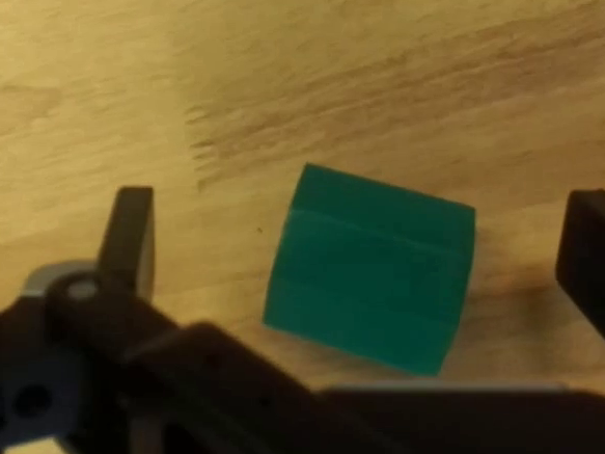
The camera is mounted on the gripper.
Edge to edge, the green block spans 38 mm.
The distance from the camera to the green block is 154 mm.
